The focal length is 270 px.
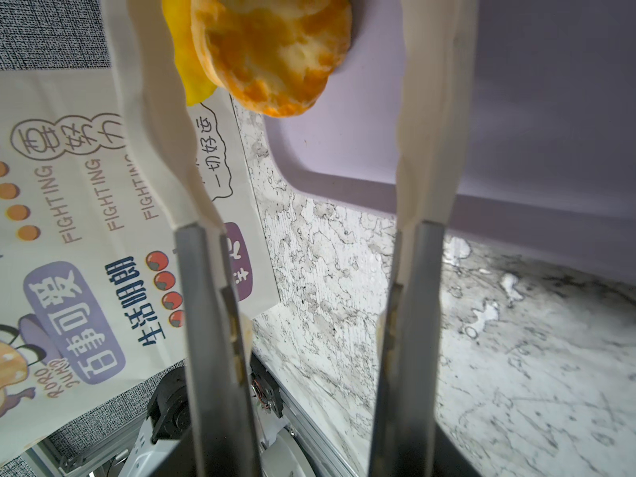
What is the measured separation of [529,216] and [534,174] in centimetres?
1.3

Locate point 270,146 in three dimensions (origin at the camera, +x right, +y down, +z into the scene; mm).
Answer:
(-31, -56, 171)

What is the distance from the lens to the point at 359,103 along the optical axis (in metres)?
0.120

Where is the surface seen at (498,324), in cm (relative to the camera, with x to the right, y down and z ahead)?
(7.5, 3.3, 11.2)

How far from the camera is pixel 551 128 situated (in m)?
0.075

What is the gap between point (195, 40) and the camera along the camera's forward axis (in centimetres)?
10.1

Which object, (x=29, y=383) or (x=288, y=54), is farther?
(x=29, y=383)

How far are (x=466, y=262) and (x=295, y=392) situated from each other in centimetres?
31.1

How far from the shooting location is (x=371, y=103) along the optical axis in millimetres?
116

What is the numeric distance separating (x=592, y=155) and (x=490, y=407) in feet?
0.367

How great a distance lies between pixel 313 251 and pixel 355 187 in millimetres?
76

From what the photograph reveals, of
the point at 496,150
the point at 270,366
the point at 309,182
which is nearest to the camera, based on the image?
the point at 496,150

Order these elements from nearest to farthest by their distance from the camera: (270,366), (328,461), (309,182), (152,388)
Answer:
(309,182)
(328,461)
(270,366)
(152,388)

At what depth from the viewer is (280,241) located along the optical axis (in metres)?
0.237

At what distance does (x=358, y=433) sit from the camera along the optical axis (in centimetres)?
25.0

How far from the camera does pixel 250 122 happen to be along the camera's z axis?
0.209 m

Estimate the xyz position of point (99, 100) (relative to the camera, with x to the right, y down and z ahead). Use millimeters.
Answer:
(-138, -82, 166)

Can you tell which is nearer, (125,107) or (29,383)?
(125,107)

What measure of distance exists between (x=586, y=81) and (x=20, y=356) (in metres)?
0.282

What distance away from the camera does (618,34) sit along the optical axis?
0.199 feet

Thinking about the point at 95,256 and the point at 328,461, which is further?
the point at 328,461

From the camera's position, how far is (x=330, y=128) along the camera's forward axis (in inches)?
5.54

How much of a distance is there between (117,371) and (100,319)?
0.043 meters
